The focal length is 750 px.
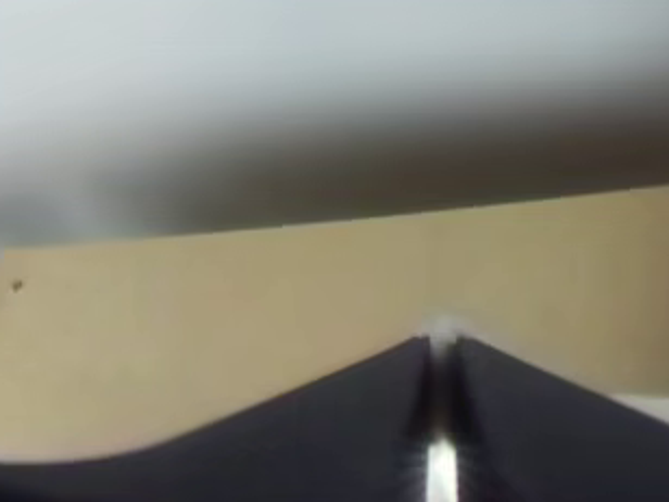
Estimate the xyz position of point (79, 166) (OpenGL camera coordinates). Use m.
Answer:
(-0.237, 0.073, -0.663)

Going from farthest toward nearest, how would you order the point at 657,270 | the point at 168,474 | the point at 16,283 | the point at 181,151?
1. the point at 181,151
2. the point at 16,283
3. the point at 657,270
4. the point at 168,474

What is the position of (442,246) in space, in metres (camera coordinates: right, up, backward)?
(0.052, 0.002, -0.362)

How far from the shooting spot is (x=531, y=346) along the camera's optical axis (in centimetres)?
31.8

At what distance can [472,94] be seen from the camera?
1.820 feet

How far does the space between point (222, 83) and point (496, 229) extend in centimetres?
29.6

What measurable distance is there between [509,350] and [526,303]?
26 mm

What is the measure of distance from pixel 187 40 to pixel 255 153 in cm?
11.9

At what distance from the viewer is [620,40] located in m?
0.503

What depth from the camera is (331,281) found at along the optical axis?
36.2 centimetres

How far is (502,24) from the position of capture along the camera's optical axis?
0.506 m

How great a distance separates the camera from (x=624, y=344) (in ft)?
1.009

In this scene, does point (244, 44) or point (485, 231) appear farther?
point (244, 44)

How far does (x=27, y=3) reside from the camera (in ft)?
1.750

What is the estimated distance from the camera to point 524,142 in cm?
58.4

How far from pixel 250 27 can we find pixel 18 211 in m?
0.350

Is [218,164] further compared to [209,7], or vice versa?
[218,164]

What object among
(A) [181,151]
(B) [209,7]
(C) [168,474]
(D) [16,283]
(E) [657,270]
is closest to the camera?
(C) [168,474]

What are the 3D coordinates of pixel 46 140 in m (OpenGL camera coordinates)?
(-0.264, 0.094, -0.643)

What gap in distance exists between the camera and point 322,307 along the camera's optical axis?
355 mm

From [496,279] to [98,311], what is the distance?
203mm

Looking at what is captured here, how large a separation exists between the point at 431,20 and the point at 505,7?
0.054 metres

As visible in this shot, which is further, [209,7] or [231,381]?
[209,7]
